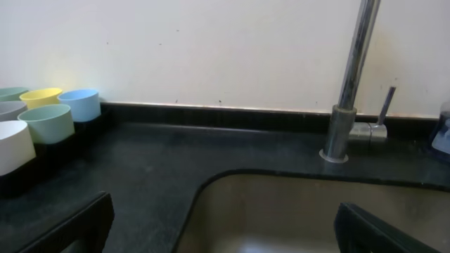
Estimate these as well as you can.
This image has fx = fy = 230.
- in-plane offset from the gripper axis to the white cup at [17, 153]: Left: 0.305 metres and down: 0.114 metres
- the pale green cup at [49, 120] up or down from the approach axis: Down
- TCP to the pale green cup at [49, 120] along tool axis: 0.264 metres
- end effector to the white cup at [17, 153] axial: 0.201 metres
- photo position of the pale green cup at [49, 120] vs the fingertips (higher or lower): Higher
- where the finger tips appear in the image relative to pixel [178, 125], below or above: Below
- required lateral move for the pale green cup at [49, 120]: Left
